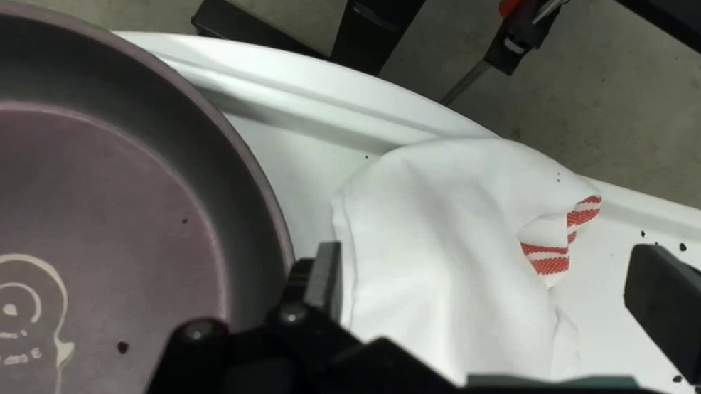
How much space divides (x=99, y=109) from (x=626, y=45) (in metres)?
1.247

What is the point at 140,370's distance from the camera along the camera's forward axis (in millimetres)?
309

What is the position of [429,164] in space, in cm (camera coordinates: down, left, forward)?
(-1.9, -4.6, 30.3)

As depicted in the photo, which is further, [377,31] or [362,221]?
[377,31]

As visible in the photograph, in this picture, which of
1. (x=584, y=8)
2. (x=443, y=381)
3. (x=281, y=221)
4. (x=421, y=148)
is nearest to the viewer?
(x=443, y=381)

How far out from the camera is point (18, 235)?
0.310 m

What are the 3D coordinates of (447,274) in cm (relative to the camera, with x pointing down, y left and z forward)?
(4.3, -5.4, 28.6)

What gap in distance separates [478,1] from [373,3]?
0.667 metres

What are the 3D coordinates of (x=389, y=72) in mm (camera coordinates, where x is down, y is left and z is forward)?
(-276, -89, 1162)

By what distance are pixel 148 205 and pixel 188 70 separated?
0.088 metres

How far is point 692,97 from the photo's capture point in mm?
1226

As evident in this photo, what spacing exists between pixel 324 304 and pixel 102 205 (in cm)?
24.1

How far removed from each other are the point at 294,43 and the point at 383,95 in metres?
0.797

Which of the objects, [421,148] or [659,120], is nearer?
[421,148]

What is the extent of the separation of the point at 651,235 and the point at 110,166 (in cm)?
35.3

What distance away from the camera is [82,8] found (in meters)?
1.124

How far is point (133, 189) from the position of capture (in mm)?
320

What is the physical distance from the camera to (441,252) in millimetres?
287

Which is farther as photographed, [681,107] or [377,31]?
[681,107]

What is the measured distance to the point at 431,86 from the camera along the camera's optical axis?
3.835ft

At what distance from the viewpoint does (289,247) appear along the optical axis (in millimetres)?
272

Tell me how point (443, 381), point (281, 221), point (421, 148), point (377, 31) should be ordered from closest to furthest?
point (443, 381), point (281, 221), point (421, 148), point (377, 31)

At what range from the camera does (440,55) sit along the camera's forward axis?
1.177 meters
